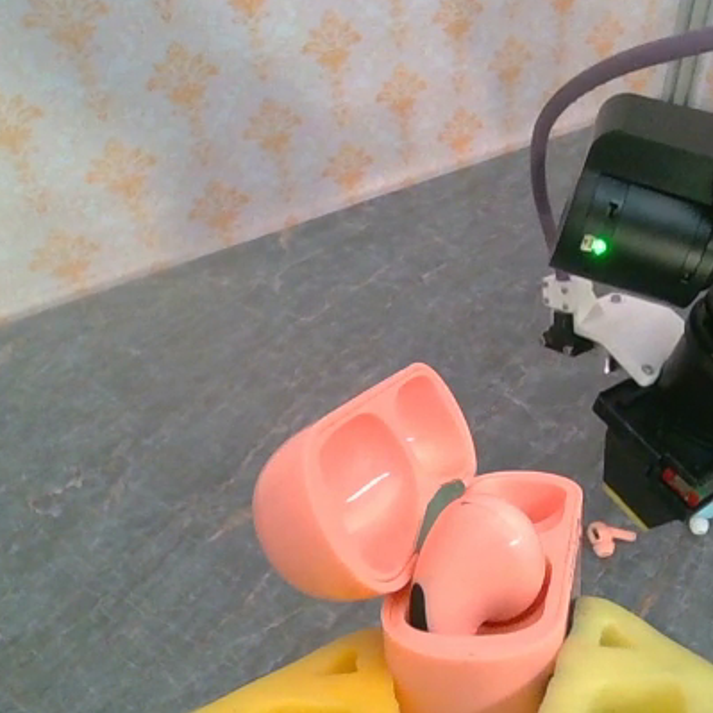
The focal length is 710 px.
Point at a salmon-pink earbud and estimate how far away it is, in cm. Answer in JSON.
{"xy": [479, 570], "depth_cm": 7.7}
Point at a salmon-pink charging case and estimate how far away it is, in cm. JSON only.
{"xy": [356, 533], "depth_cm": 8.0}
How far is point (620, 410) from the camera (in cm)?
32.6
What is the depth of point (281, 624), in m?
0.42
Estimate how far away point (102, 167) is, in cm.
60.1
